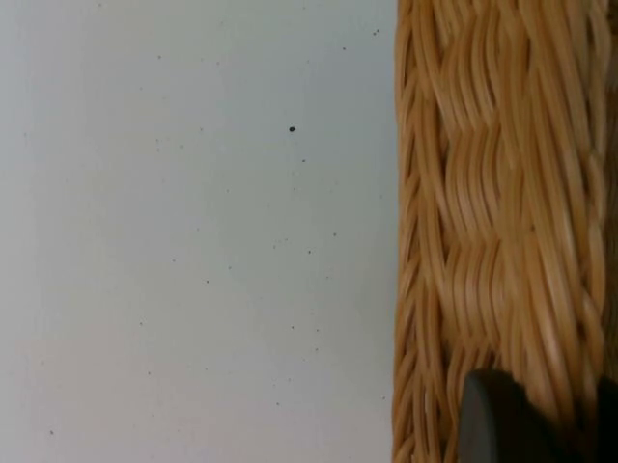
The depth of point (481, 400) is 10.3cm.
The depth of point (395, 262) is 26.1cm.
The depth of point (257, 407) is 23.2cm.
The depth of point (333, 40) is 25.2cm.
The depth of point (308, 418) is 24.1cm.
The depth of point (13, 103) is 20.1cm.
